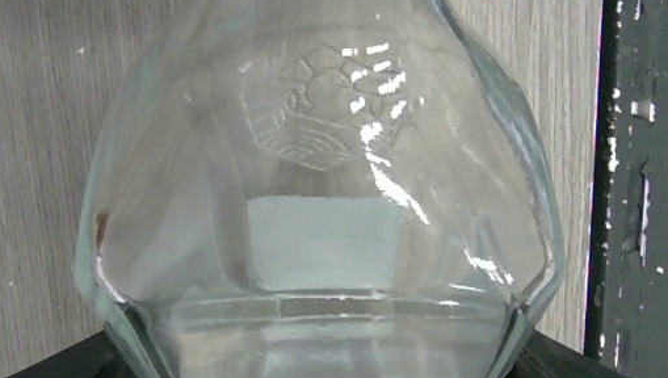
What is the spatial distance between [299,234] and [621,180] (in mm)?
224

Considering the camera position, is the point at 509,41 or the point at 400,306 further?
the point at 509,41

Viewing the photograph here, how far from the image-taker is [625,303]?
0.850 ft

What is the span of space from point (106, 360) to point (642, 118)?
24.3cm

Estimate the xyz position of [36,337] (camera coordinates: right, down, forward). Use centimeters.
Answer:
(-12.5, 6.3, 23.3)

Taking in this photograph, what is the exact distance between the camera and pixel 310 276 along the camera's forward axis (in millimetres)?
73

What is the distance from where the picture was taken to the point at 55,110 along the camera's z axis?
0.738 ft

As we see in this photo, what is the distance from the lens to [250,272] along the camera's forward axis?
0.073 m

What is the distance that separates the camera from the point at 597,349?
26.0cm

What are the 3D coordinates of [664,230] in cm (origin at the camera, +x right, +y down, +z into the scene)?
(15.1, 1.9, 25.7)

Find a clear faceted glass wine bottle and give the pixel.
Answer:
(320,238)

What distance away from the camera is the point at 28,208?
227 millimetres

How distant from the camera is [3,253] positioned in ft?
0.748

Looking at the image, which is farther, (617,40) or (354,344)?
(617,40)

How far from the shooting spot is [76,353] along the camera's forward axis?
95 millimetres

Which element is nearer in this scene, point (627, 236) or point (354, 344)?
point (354, 344)

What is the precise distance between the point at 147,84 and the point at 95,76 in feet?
0.075

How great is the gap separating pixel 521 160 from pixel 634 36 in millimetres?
72
